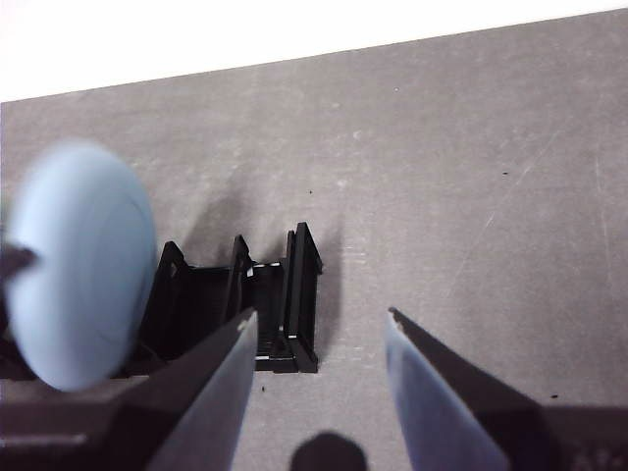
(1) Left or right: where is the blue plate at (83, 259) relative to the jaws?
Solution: left
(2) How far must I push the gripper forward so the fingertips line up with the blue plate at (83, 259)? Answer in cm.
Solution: 16 centimetres
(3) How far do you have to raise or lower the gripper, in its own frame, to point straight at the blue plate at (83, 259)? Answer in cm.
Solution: down by 5 centimetres
